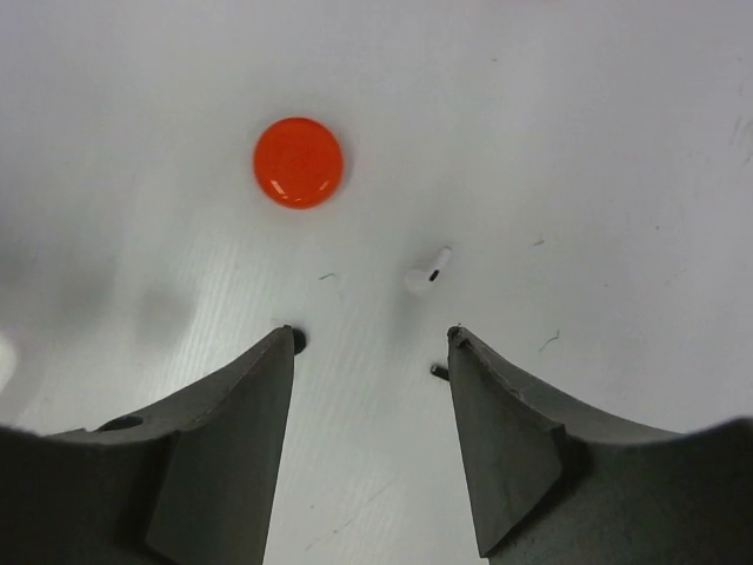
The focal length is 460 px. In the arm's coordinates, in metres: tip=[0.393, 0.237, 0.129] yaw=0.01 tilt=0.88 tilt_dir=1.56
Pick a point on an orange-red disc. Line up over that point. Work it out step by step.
Orange-red disc: at (299, 165)
Spot straight below the gripper: (367, 311)
Gap right in the picture ≈ -0.036 m
Gap up in the picture ≈ 0.079 m
Picture right, in the arm's axes = (cos(yaw), sin(yaw)) = (cos(0.01), sin(0.01)) = (1.000, 0.010)
Picture up, in the arm's axes = (-sin(yaw), cos(yaw)) = (-0.010, 1.000)
Move = gap right × picture right + gap up × picture up = -0.036 × (1.000, 0.010) + 0.079 × (-0.010, 1.000) = (-0.037, 0.079) m
Goal = tip + move = (0.393, 0.237) + (-0.037, 0.079) = (0.356, 0.316) m
Distance to move = √((-0.037)² + 0.079²) = 0.087 m
Lined up already (within 0.02 m)? 0.087 ≥ 0.02, so no
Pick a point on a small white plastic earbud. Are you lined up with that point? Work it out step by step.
Small white plastic earbud: at (419, 279)
Spot straight below the gripper: (367, 311)
Gap right in the picture ≈ 0.030 m
Gap up in the picture ≈ 0.019 m
Picture right, in the arm's axes = (cos(yaw), sin(yaw)) = (cos(0.01), sin(0.01)) = (1.000, 0.010)
Picture up, in the arm's axes = (-sin(yaw), cos(yaw)) = (-0.010, 1.000)
Move = gap right × picture right + gap up × picture up = 0.030 × (1.000, 0.010) + 0.019 × (-0.010, 1.000) = (0.030, 0.019) m
Goal = tip + move = (0.393, 0.237) + (0.030, 0.019) = (0.423, 0.256) m
Distance to move = √(0.030² + 0.019²) = 0.036 m
Lined up (within 0.02 m)? 0.036 ≥ 0.02, so no
